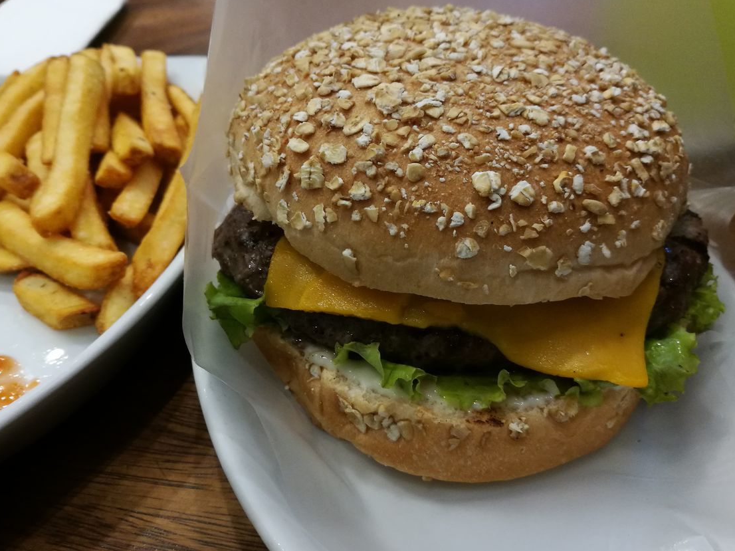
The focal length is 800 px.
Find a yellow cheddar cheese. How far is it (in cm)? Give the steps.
Position in the image: (506, 327)
Edges: (268, 283), (642, 344)
Size in the image = √((642 - 268)² + (344 - 283)²) = 379 px
Physical size ≈ 9.1 cm
Distance = focal length · physical size / size in the image = 800 · 9.1 / 379 = 19.2 cm
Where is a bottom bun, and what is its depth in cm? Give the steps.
Position in the image: (447, 426)
Edges: (277, 375), (600, 446)
Size in the image = √((600 - 277)² + (446 - 375)²) = 331 px
Physical size ≈ 8.1 cm
Distance = focal length · physical size / size in the image = 800 · 8.1 / 331 = 19.6 cm
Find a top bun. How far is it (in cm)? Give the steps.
Position in the image: (460, 159)
Edges: (232, 125), (684, 190)
Size in the image = √((684 - 232)² + (190 - 125)²) = 457 px
Physical size ≈ 10.6 cm
Distance = focal length · physical size / size in the image = 800 · 10.6 / 457 = 18.6 cm
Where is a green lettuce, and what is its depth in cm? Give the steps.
Position in the image: (499, 385)
Edges: (227, 333), (695, 363)
Size in the image = √((695 - 227)² + (363 - 333)²) = 469 px
Physical size ≈ 11.5 cm
Distance = focal length · physical size / size in the image = 800 · 11.5 / 469 = 19.6 cm
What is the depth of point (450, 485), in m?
0.204
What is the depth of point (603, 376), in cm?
18.7
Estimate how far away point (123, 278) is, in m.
0.237
